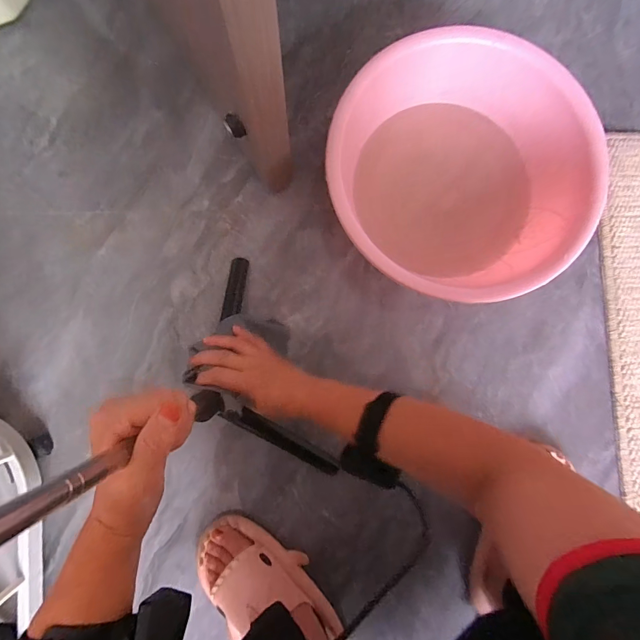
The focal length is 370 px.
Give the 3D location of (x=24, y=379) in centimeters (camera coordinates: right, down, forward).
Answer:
(-44.9, 9.1, 55.2)

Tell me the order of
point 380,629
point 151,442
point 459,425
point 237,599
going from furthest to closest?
point 380,629 > point 237,599 > point 459,425 > point 151,442

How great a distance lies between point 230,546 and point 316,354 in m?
0.299

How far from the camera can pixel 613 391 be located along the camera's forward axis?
1.957 ft

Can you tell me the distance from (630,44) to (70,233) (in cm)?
100.9

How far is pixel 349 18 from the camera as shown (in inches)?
24.59

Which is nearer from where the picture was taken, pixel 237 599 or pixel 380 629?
pixel 237 599

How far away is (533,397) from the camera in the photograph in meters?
0.580

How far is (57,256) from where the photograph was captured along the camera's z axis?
56.7 centimetres

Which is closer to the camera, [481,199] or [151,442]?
[151,442]

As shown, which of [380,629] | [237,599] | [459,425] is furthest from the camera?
[380,629]

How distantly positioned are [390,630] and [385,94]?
0.799 meters

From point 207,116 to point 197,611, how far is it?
75.3 centimetres

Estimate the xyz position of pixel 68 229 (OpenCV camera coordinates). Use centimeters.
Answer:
(-39.6, -14.2, 57.1)

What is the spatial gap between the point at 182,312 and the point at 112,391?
0.157 m

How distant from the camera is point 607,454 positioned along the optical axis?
0.587m

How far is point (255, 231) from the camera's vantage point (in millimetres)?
583

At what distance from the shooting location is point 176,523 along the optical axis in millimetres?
540

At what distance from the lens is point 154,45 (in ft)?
1.943

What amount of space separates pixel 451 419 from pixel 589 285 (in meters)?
0.448

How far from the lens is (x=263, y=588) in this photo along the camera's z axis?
0.488 m

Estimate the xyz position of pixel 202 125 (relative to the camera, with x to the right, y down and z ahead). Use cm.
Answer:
(-19.1, -31.4, 58.5)
